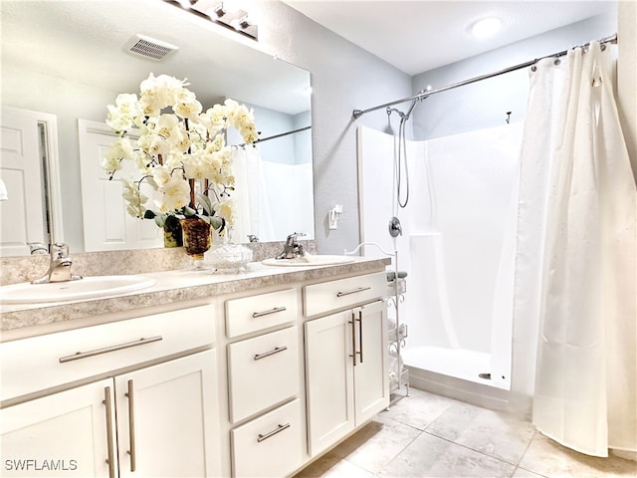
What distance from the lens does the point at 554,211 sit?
170 cm

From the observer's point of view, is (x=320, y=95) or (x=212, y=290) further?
(x=320, y=95)

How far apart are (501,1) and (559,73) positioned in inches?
21.1

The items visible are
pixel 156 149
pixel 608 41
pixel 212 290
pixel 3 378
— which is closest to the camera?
pixel 3 378

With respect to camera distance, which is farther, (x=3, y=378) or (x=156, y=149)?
(x=156, y=149)

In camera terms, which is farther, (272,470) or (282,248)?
(282,248)

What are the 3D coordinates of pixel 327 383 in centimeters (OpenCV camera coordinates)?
(4, 61, 149)

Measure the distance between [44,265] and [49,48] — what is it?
764mm

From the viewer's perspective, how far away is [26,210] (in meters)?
1.17

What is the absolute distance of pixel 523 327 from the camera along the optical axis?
1881 mm

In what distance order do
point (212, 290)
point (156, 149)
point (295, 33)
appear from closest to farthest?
point (212, 290)
point (156, 149)
point (295, 33)

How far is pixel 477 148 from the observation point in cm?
262

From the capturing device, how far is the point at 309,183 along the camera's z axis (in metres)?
2.11

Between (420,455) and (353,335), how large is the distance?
0.65 metres

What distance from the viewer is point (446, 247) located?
2812 mm

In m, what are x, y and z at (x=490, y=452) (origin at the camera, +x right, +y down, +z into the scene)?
(0.80, 1.00, 1.65)

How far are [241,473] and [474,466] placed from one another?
1.04m

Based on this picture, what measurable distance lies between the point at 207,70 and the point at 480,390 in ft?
7.47

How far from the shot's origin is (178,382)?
1.02 metres

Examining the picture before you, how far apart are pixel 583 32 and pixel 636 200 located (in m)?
1.31

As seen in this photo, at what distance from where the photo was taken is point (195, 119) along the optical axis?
1.40 m

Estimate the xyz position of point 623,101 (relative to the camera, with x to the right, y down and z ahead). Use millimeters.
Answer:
(1381, -624, 1594)

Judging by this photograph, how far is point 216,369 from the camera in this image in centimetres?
112
